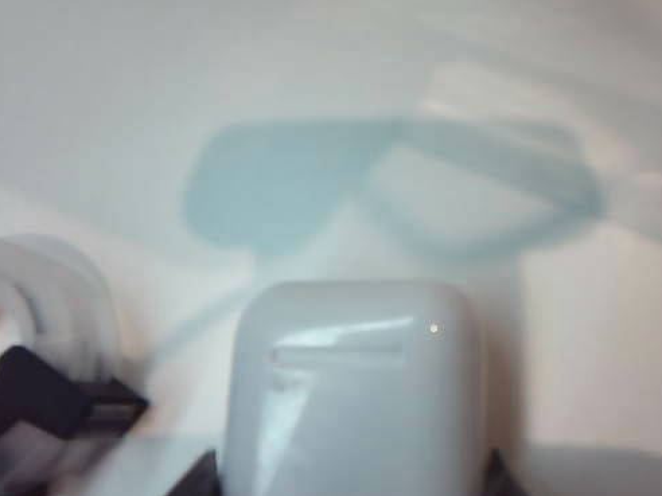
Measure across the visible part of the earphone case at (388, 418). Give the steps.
True size ≈ 4.1 cm
Edge pixels: (228, 418), (485, 418)
Size in the image = 485 − 228 = 257 px
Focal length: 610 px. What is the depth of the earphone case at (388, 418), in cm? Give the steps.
Distance = focal length × true size ÷ size in the image = 610 × 4.1 ÷ 257 = 9.7 cm
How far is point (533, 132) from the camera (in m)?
0.127
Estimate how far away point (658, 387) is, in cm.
11.3
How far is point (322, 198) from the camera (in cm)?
12.9
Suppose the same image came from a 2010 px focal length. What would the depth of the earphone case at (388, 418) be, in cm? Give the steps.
Distance = focal length × true size ÷ size in the image = 2010 × 4.1 ÷ 257 = 32.1 cm
